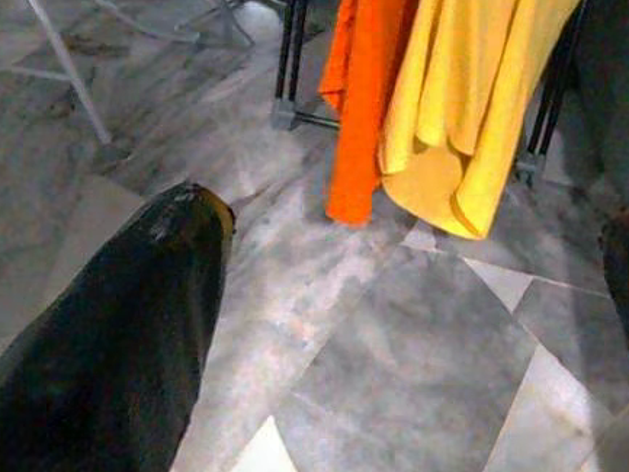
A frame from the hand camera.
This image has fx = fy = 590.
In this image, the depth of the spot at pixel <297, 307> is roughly thirty-nine inches.
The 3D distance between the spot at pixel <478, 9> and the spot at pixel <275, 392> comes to twenty-four inches.
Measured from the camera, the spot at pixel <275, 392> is thirty-five inches away.
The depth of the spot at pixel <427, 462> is thirty-two inches.
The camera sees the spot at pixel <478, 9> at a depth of twenty-three inches.
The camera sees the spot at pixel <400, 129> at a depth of twenty-seven inches.
